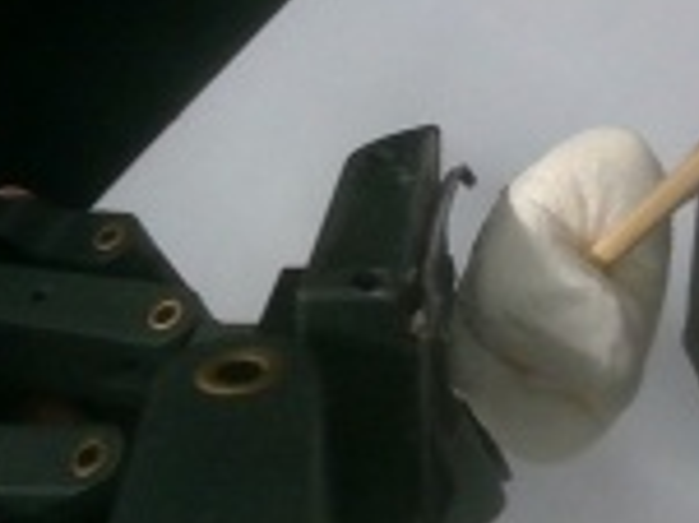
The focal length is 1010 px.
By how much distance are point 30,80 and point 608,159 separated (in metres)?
0.483

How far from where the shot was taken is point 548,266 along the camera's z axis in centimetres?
8.3

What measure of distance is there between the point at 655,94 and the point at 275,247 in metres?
0.145

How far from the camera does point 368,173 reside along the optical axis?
0.095m

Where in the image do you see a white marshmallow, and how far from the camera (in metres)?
(543, 326), 0.085 metres

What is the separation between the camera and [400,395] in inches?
3.09

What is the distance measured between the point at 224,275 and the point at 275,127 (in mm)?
64

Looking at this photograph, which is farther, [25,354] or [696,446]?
[696,446]

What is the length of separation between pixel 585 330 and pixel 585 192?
0.039 feet

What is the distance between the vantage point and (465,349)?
91 mm

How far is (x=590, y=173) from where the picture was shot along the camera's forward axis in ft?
0.279

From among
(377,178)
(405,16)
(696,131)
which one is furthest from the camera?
(405,16)

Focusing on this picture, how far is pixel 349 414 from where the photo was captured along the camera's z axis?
80 mm

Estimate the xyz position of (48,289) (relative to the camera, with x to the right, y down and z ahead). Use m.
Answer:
(-0.044, 0.004, 0.156)

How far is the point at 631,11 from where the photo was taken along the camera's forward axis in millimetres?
292

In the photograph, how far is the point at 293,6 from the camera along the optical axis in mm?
433

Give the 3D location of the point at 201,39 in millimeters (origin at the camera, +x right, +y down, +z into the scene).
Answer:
(-77, -118, 535)
